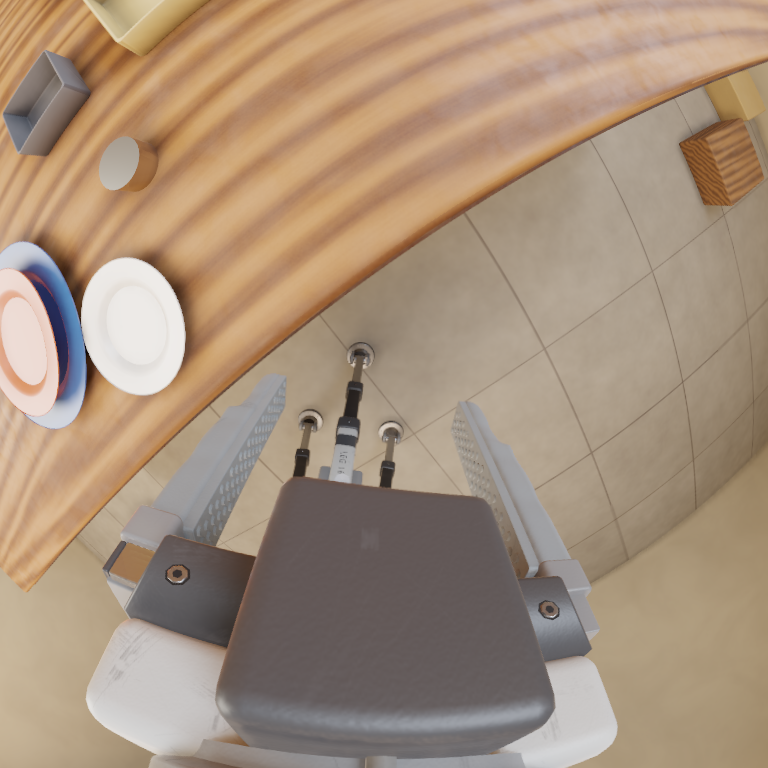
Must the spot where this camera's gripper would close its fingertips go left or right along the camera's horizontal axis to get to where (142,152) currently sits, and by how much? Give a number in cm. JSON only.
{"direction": "left", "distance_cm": 21.7}

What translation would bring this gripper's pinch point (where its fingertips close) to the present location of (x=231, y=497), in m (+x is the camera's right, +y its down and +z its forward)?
(-0.039, 0.024, -0.072)

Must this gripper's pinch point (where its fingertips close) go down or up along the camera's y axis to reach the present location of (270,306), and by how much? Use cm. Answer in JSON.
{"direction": "up", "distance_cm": 8.2}

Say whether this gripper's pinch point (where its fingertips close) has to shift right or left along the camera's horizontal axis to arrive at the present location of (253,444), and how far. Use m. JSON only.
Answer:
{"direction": "left", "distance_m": 0.039}

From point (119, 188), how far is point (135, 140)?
0.158 feet

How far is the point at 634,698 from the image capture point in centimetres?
104.7

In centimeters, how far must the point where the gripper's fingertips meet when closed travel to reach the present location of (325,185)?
21.7

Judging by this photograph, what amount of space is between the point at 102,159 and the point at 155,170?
60 millimetres

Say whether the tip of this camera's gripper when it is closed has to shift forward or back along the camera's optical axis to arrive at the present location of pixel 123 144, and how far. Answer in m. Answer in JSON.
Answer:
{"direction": "forward", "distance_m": 0.049}

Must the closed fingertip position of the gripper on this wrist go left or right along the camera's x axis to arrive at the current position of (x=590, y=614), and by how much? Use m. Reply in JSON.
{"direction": "right", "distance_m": 0.054}

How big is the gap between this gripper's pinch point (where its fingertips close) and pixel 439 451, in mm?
1295

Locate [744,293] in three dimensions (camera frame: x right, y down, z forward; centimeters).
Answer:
(184.2, -46.2, 112.0)

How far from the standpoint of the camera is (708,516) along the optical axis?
1.556 meters

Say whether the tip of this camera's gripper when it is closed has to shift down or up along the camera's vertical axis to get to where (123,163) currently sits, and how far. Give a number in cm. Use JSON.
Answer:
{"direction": "up", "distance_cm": 21.5}

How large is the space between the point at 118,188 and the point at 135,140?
48 millimetres

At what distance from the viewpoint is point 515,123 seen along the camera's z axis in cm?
25.1

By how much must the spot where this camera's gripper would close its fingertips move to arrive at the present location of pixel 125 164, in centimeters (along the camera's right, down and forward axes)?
(-23.3, -21.3, 5.8)

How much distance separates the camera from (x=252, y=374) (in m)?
1.284

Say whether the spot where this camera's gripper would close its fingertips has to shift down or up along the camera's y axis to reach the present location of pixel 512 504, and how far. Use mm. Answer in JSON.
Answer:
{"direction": "down", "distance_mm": 27}

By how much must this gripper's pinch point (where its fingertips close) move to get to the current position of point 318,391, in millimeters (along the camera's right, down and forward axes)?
(-236, 18, 1143)
